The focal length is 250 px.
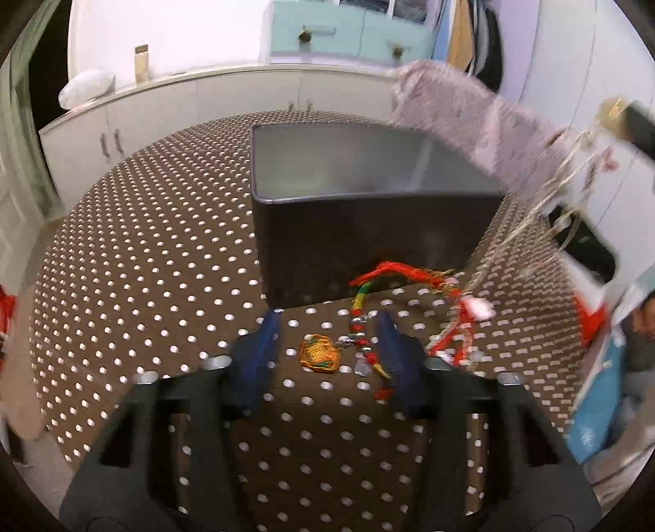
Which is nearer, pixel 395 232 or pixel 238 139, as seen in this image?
pixel 395 232

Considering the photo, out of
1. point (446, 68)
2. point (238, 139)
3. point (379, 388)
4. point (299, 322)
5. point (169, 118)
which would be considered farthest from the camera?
point (446, 68)

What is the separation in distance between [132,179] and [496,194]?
322 mm

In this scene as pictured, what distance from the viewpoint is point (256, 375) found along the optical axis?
0.07 m

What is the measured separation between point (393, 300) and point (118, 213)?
0.23 metres

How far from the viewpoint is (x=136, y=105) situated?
57.5 cm

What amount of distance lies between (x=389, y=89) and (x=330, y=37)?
1.083 feet

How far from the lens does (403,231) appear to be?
0.11 m

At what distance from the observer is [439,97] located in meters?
0.75

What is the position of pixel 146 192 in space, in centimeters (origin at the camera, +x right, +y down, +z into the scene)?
(-17.4, -5.8, 19.0)

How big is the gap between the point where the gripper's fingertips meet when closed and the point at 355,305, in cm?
1.6

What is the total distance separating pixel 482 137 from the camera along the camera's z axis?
627 millimetres

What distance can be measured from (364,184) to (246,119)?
350 mm

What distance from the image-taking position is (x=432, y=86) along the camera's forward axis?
30.20 inches

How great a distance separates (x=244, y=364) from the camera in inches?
2.89

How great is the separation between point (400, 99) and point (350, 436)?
3.640 feet

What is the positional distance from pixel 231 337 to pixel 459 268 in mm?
144

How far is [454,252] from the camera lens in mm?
135

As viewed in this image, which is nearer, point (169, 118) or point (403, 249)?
point (403, 249)

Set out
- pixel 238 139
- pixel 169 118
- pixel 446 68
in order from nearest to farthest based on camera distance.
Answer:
pixel 238 139 < pixel 169 118 < pixel 446 68

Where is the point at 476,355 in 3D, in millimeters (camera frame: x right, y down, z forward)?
(83, 58, 117)

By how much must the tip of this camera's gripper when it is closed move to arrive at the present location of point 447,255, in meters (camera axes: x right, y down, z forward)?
(0.068, -0.033, 0.005)

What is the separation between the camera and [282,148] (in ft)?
0.38

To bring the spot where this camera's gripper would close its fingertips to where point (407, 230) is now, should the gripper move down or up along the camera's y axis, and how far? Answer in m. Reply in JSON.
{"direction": "up", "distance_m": 0.045}

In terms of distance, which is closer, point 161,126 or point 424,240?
point 424,240

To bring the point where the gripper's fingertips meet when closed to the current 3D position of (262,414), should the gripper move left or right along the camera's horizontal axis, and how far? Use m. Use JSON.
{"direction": "left", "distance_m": 0.028}

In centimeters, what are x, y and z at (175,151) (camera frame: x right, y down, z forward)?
(-19.2, -12.7, 25.6)
